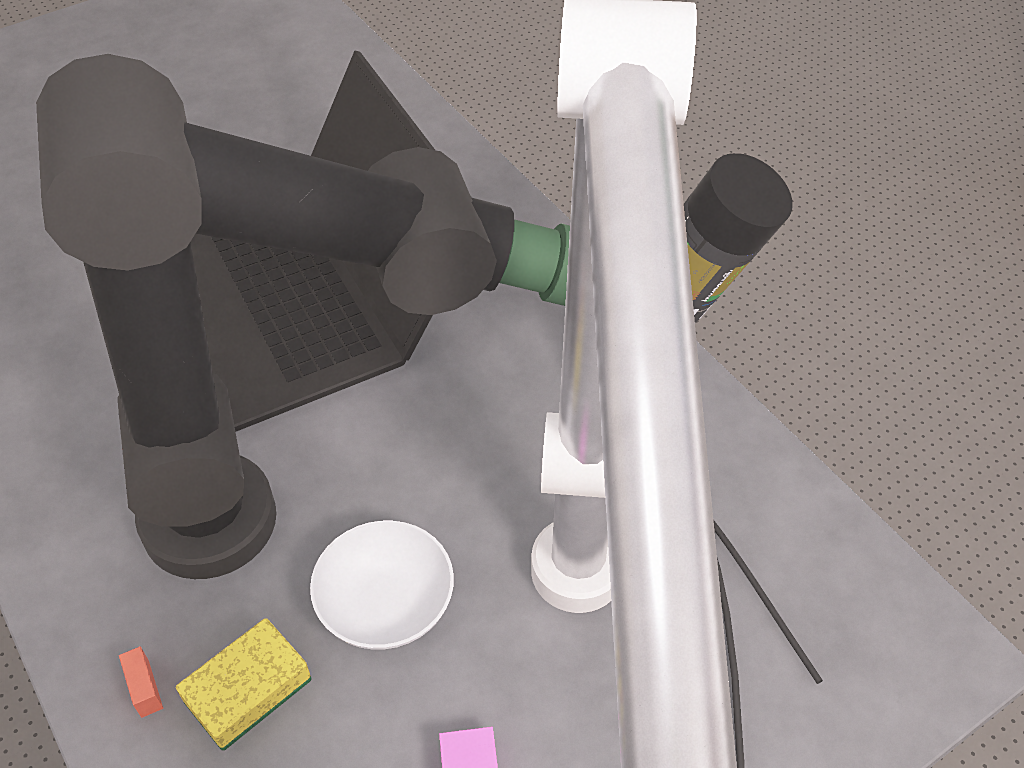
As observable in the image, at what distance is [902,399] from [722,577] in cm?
107.6

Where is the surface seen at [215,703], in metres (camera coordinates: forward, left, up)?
(0.933, 0.252, -0.272)

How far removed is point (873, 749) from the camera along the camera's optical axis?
0.943m

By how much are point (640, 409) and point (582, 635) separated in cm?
53.3

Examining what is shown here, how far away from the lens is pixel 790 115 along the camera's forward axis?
2.501 meters

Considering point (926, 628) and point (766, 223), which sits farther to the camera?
point (926, 628)

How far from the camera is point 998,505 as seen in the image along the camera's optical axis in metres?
1.837

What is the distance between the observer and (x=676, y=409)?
0.524m

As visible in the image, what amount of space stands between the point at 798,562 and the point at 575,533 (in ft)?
0.824

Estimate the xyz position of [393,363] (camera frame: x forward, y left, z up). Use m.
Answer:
(1.203, 0.130, 0.022)

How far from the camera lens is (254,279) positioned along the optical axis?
128.0cm

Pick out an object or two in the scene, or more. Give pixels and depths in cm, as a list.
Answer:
- bowl (382, 584): 103.8 cm

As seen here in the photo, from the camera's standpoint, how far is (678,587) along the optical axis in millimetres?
492

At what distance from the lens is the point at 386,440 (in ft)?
3.773

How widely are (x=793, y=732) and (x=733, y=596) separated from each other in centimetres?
13.6

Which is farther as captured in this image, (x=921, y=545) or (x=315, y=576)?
(x=921, y=545)

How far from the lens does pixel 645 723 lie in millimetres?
476

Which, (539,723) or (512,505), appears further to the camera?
(512,505)
